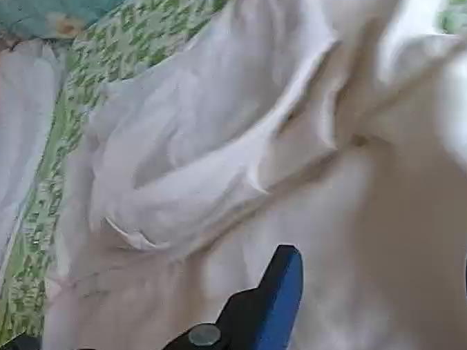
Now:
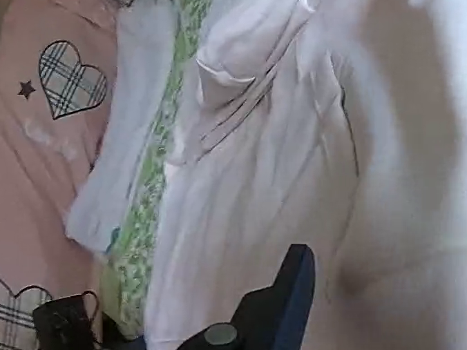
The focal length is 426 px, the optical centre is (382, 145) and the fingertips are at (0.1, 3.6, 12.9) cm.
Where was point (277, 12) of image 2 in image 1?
[216, 184]
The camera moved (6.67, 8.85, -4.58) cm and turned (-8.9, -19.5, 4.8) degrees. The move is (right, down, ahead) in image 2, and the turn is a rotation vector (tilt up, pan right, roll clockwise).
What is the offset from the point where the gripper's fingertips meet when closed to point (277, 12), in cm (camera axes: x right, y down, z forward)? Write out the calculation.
Match in image 1: (216, 184)
Lens distortion: too large to triangulate
Depth by eye ≈ 30.3 cm
Right of the camera ≈ -8.0 cm
Down from the camera ≈ -10.0 cm
Offset = (right, down, depth) - fingertips = (-8.0, -10.0, 30.3) - (0.1, 3.6, 12.9) = (-8.1, -13.6, 17.4) cm
Between the fingers? no
